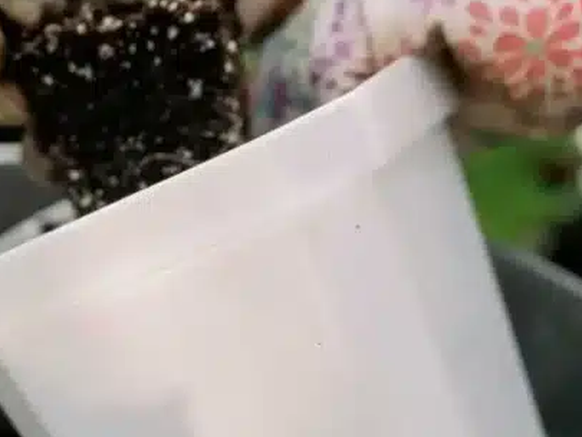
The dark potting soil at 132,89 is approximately 7 cm in width.
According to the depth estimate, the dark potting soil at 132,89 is 60 cm from the camera.
